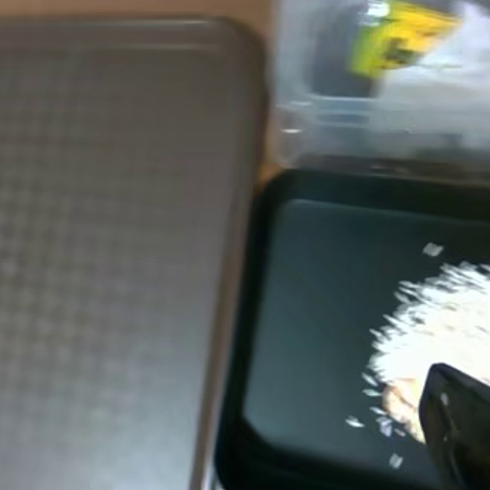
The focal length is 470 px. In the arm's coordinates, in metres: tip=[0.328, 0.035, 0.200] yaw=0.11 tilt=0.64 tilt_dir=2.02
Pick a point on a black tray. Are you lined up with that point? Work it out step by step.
Black tray: pixel (343, 226)
Going straight down, the gripper lands at: (259, 348)
Error right in the image ≈ 0.053 m
Error up in the image ≈ 0.075 m
Image right, in the arm's axes = (cos(yaw), sin(yaw)) = (cos(0.11), sin(0.11)) = (0.994, 0.110)
Image up, in the arm's axes = (-sin(yaw), cos(yaw)) = (-0.110, 0.994)
Move = error right × image right + error up × image up = 0.053 × (0.994, 0.110) + 0.075 × (-0.110, 0.994) = (0.044, 0.080) m
Target = tip + move = (0.328, 0.035) + (0.044, 0.080) = (0.372, 0.115) m
Distance to move = √(0.044² + 0.080²) = 0.091 m
Lined up (within 0.02 m)? 0.091 ≥ 0.02, so no
